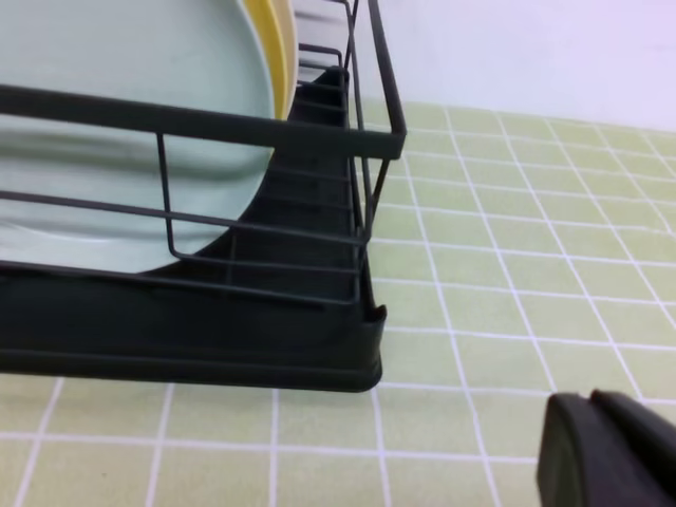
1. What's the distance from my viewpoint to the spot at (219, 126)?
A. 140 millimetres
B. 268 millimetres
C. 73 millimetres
B
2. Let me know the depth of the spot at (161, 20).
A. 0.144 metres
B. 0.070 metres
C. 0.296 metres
C
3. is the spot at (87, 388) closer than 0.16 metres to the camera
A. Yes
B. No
B
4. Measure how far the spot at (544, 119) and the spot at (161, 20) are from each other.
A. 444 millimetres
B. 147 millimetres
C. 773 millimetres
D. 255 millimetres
A
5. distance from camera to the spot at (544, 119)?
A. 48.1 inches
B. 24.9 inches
B
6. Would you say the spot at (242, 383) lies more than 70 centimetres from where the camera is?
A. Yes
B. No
B
